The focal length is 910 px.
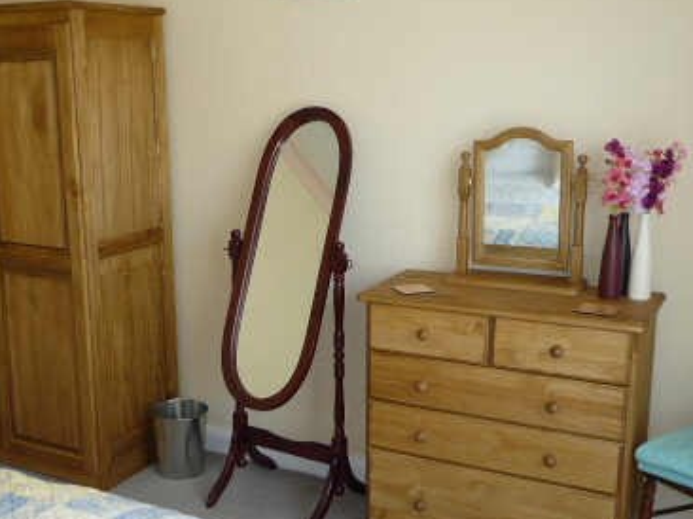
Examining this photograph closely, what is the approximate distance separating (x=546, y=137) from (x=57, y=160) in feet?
5.45

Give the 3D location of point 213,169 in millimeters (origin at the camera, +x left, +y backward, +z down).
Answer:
(529, -3566, -355)

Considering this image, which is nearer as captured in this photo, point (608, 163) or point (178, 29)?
point (608, 163)

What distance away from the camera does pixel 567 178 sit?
288 cm

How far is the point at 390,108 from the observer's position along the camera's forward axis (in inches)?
126

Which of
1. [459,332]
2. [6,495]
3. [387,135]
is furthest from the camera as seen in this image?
[387,135]

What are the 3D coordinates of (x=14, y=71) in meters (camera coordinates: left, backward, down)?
(1.19, -3.17, -0.67)

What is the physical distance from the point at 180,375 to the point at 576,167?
1861 mm

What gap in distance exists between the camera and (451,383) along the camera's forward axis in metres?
2.77

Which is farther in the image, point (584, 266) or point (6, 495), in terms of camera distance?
point (584, 266)

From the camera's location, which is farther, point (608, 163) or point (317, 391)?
point (317, 391)

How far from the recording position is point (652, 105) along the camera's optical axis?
283cm

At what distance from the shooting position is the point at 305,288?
3240 mm

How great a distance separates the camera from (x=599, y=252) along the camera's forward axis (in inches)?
117

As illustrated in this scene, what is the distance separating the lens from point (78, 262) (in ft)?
10.5

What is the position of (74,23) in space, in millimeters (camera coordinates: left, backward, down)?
(919, -3029, -798)

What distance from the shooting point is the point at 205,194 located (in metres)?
3.60

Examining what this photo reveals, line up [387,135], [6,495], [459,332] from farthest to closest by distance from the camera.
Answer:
[387,135]
[459,332]
[6,495]

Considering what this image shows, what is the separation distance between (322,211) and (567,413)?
113cm

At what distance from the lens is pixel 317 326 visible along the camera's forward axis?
3.14 meters

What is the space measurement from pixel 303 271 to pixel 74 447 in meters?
1.12

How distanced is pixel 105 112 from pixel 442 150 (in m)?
1.21

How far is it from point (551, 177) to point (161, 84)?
61.2 inches
